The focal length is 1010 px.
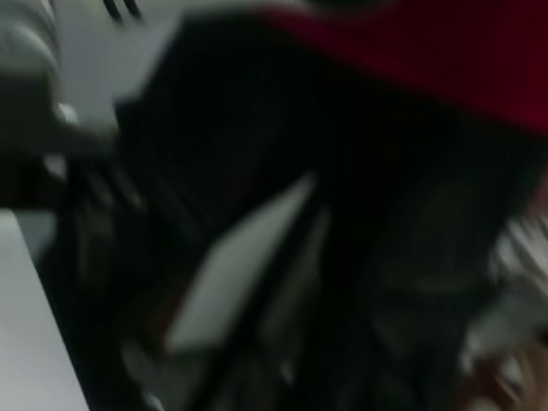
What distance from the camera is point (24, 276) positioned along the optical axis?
0.685m

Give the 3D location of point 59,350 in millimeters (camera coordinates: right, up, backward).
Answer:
(-135, -92, -637)

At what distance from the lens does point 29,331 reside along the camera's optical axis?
2.094 ft

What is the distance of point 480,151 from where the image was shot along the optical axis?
3.425 feet

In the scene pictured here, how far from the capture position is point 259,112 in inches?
42.19

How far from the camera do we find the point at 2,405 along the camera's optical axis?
57.4cm

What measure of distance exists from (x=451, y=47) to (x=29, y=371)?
51.9 cm

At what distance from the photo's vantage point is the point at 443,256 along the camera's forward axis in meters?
1.112

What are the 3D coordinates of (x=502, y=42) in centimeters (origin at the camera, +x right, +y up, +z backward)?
(20.1, 14.6, -93.4)

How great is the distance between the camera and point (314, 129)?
3.535ft

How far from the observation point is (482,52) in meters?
0.941

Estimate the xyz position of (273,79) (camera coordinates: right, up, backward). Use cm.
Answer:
(-0.1, 13.0, -105.1)

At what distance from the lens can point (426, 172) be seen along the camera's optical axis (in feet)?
3.492
